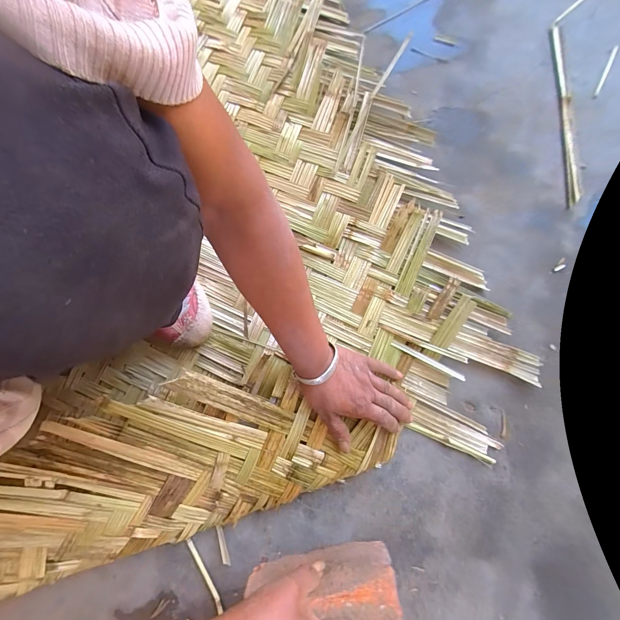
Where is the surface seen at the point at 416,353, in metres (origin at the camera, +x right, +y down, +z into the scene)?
(0.149, 0.061, 0.429)

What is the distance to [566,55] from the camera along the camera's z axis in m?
0.490

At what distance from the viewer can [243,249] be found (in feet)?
0.878

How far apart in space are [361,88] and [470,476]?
1.917 ft

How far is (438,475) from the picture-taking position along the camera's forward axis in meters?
0.408

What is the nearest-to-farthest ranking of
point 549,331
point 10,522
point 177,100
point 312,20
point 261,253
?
point 177,100, point 261,253, point 10,522, point 549,331, point 312,20

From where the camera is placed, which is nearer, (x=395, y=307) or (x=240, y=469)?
(x=240, y=469)

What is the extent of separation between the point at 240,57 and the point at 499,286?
55.0 centimetres

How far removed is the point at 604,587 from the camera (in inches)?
14.66

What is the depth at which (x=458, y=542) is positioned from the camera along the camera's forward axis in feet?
1.291

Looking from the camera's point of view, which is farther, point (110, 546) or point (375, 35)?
point (375, 35)

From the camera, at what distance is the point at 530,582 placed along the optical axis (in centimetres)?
38.1

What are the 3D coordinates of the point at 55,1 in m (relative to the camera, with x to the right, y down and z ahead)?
(-0.070, -0.084, 0.083)

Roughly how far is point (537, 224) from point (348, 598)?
1.744ft

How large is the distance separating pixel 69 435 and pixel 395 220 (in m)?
0.471

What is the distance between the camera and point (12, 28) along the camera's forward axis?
3.10 inches

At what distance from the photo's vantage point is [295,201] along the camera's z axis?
46.7cm

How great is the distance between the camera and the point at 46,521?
0.327 meters

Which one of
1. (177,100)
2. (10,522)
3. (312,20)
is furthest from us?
(312,20)

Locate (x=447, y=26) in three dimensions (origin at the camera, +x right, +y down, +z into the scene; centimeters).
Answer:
(23.0, -47.5, 51.1)

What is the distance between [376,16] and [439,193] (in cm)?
34.1

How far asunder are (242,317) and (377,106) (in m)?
0.380

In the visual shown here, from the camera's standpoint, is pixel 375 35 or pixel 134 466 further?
pixel 375 35
